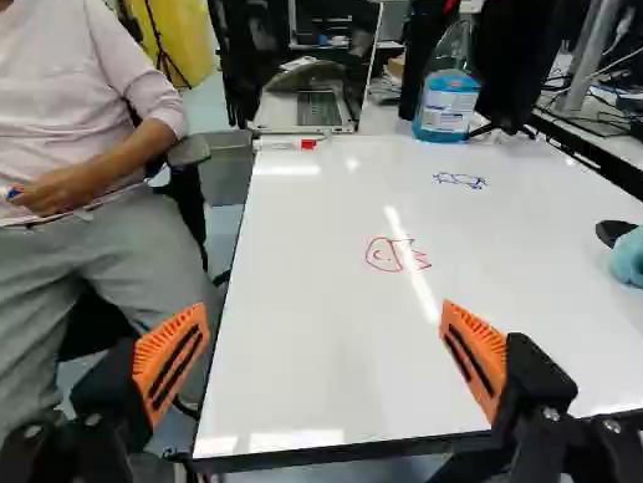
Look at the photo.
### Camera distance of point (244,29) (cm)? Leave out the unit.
127

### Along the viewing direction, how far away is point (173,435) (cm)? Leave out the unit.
82

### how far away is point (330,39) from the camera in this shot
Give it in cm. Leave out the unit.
192

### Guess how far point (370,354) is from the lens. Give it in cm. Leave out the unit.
24

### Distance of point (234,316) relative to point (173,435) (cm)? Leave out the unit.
79

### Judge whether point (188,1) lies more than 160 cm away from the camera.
Yes

